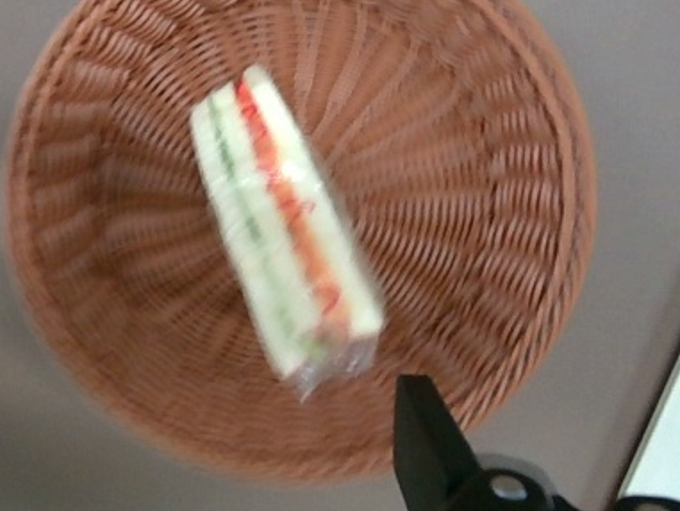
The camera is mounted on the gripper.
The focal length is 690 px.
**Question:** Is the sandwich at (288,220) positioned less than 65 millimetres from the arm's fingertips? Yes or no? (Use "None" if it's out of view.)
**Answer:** No.

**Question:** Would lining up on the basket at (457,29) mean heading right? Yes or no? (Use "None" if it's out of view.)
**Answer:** Yes.

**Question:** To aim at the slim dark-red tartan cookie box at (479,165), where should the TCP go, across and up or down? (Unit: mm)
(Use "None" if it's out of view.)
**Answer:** None

